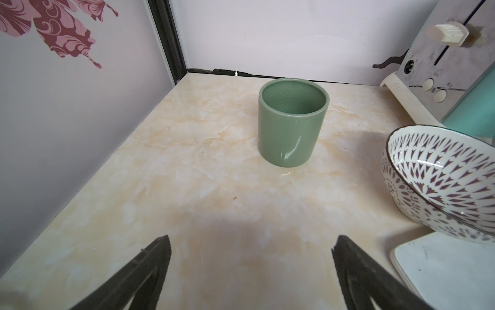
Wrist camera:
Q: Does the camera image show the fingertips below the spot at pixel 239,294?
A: no
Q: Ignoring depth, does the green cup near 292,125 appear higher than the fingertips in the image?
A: yes
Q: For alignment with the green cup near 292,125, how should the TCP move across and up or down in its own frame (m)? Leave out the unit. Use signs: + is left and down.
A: [-0.046, -0.028]
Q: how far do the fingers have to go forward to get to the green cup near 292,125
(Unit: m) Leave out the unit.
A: 0.110
